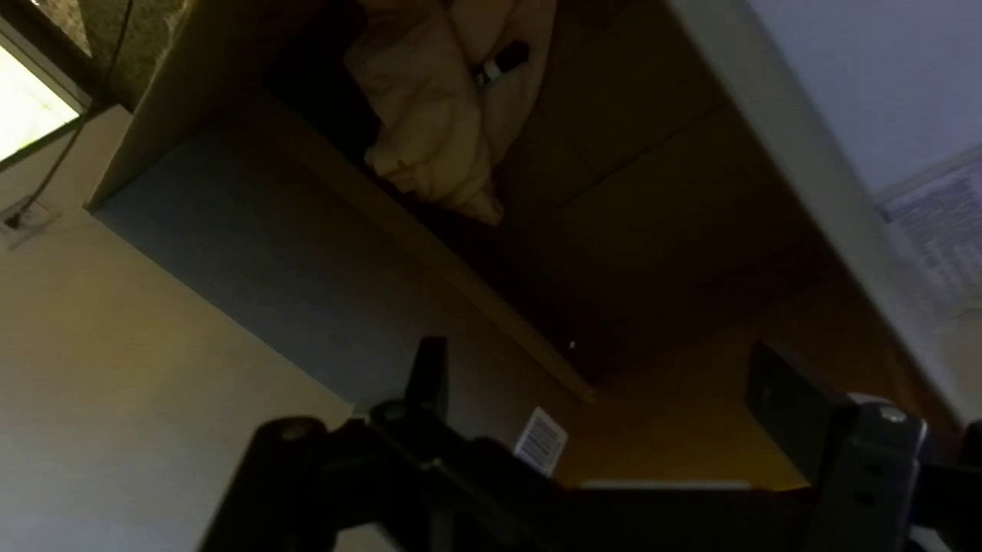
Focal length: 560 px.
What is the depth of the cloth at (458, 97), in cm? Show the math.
Actual span ≈ 16.6 cm
Edges: (349, 71), (529, 114)
Span in the image = sqrt((529 - 349)^2 + (114 - 71)^2) = 185 px
Depth = focal length * actual span / span in the image = 560 * 16.6 / 185 = 50.2 cm
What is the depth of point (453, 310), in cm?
56.1
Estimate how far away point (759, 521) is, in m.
0.088
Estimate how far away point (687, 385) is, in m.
0.556
